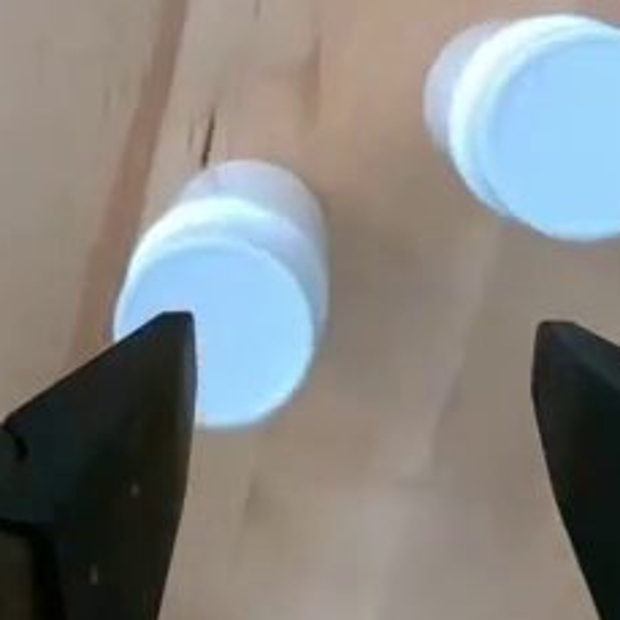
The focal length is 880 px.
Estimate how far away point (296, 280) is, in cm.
14.9
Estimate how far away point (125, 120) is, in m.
0.214
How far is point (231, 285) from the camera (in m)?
0.148
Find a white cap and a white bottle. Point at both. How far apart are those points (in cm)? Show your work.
White cap: at (228, 263), depth ≈ 14.7 cm
White bottle: at (559, 106), depth ≈ 14.0 cm
Offset across the image ≈ 5.9 cm
Depth offset = 14.7 - 14.0 = 0.7 cm
Straight-line distance = sqrt(offset across the image^2 + depth offset^2) = sqrt(5.9^2 + 0.7^2) = 5.9 cm
